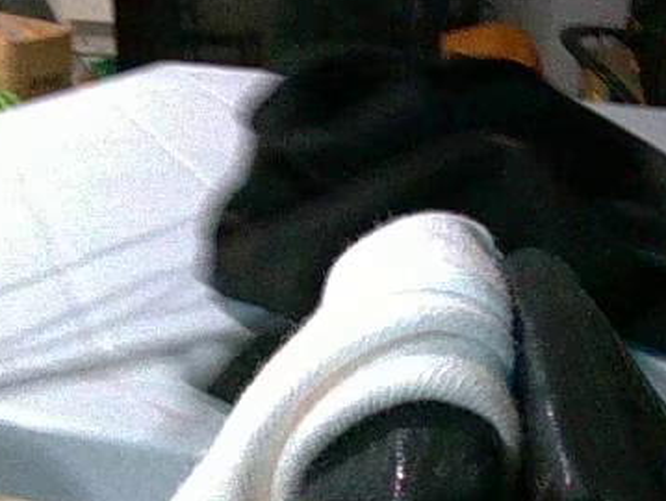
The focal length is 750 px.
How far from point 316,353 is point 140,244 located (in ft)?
1.179

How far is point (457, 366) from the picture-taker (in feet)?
0.203

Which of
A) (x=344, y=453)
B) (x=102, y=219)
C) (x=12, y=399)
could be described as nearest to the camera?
(x=344, y=453)

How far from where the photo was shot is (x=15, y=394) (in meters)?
0.283

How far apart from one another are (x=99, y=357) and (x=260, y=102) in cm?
15.6

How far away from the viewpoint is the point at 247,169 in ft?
1.210

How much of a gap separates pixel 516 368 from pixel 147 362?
9.93 inches

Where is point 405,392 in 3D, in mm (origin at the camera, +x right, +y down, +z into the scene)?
(6, 12, 60)

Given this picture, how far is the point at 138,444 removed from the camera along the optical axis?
25.7cm

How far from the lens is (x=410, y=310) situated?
6.6cm

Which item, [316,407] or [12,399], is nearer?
[316,407]

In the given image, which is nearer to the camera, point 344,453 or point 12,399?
point 344,453

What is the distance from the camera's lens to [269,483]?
0.214 feet

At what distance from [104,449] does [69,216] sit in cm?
22.2

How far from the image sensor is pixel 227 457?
0.067 m

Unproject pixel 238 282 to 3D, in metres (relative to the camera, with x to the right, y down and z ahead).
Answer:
(-0.042, 0.015, 0.345)

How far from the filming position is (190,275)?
37.4cm

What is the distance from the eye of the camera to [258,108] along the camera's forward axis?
39.0cm

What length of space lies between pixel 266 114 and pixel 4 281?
146mm

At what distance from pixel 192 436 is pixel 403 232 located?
19.3 cm

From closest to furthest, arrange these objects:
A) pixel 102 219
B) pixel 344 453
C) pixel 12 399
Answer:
pixel 344 453 → pixel 12 399 → pixel 102 219

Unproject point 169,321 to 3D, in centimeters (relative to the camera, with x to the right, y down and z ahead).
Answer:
(-6.9, 3.1, 33.1)
